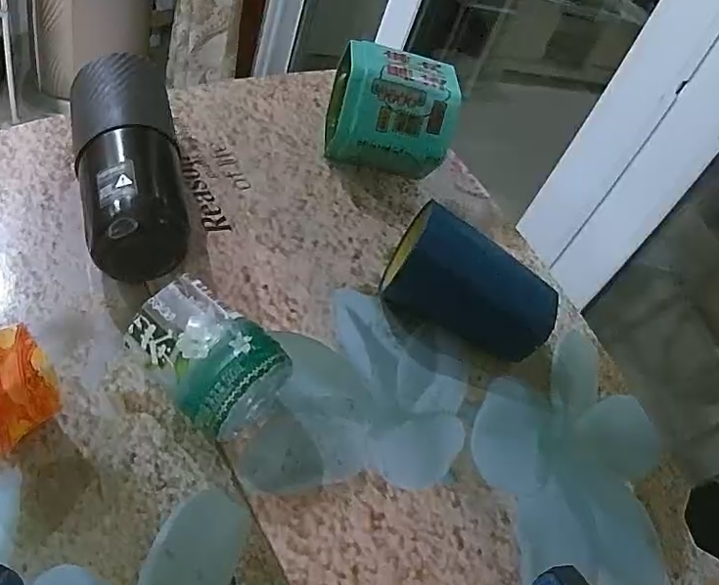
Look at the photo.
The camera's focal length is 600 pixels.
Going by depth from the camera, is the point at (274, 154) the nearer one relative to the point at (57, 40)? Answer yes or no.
yes
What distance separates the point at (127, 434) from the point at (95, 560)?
7.6 cm
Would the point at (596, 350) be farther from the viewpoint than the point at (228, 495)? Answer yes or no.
yes
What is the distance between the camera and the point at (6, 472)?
28.0 cm
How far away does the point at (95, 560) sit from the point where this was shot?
26.9 cm
